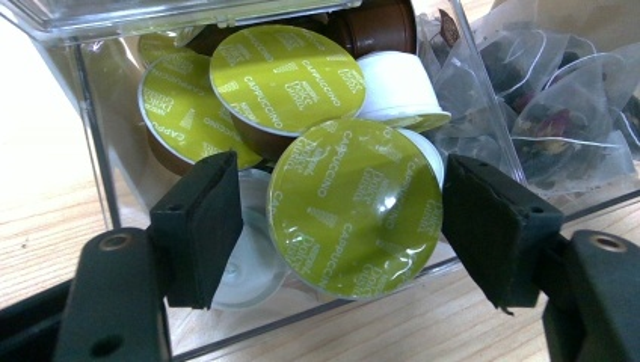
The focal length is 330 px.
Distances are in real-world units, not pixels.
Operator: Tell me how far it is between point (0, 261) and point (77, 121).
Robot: 4.1 inches
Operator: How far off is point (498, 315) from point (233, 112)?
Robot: 6.4 inches
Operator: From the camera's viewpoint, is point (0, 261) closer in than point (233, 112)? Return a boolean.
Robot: false
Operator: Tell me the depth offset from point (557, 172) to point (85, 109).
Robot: -1.8 inches
